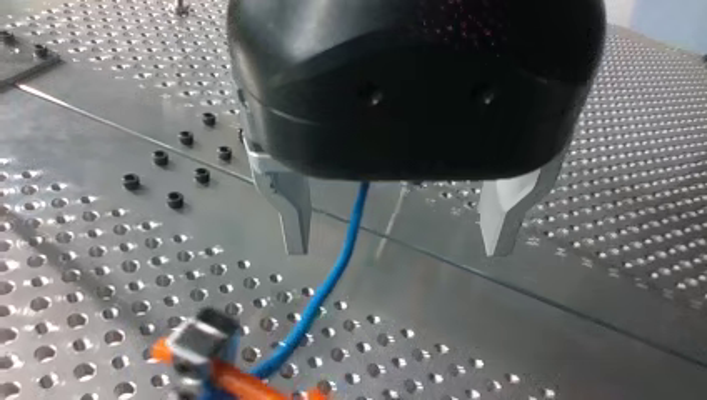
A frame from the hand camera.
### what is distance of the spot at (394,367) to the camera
0.27 m.

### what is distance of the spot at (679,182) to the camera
0.49 m.

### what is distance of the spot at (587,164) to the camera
0.48 m.

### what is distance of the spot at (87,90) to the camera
0.38 m.

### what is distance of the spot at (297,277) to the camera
0.29 m.

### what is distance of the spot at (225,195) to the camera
0.33 m.

